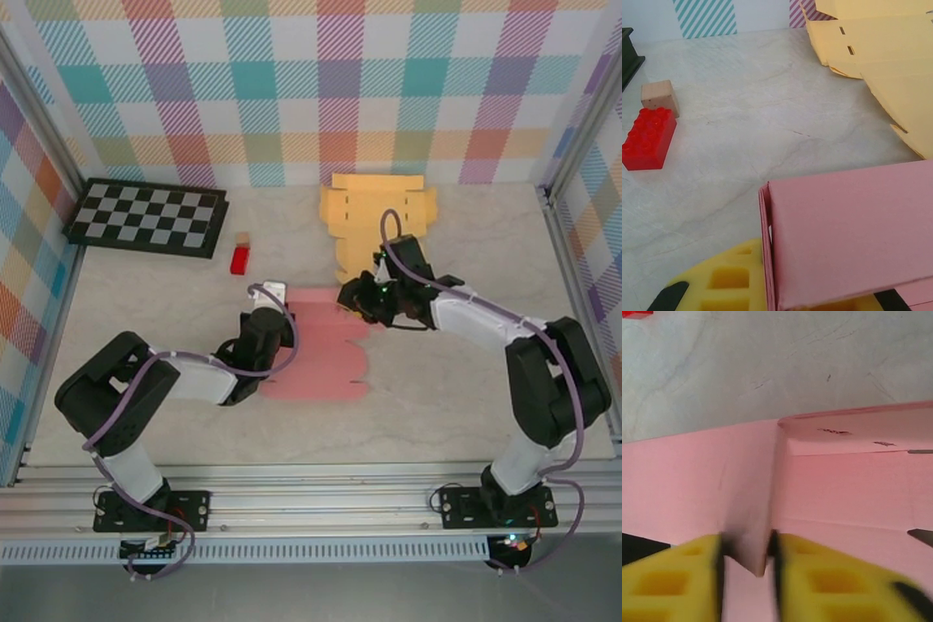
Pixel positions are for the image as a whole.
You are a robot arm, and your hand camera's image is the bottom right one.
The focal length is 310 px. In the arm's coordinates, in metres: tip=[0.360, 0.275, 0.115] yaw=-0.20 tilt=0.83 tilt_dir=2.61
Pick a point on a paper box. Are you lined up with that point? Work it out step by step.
Paper box: at (692, 487)
Where the gripper would land if lowered vertically: (748, 550)
Offset right in the image ≈ -0.027 m
Offset up in the image ≈ 0.012 m
Image right, in the arm's axes = (cos(yaw), sin(yaw)) = (cos(-0.20), sin(-0.20)) = (0.980, -0.199)
Image up, in the arm's axes = (-sin(yaw), cos(yaw)) = (0.199, 0.980)
Move = offset right × image right + offset up × image up = -0.027 × (0.980, -0.199) + 0.012 × (0.199, 0.980) = (-0.024, 0.017) m
Target = tip + move = (0.360, 0.275) + (-0.024, 0.017) = (0.336, 0.292) m
Length of the move = √((-0.024)² + 0.017²) = 0.029 m
Lined up (within 0.02 m)? 0.029 ≥ 0.02, so no
